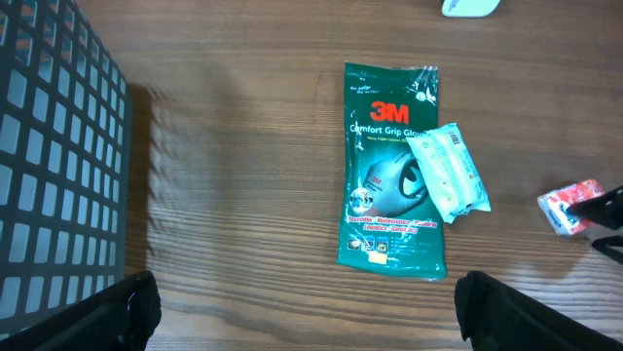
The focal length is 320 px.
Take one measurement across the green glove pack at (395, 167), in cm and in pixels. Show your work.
True size ≈ 29.7 cm
Edges: (391, 275), (399, 68)
Apparent size = √((399 - 391)² + (275 - 68)²) = 207 px
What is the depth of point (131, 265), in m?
0.397
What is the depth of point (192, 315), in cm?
38.1
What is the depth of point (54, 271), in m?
0.253
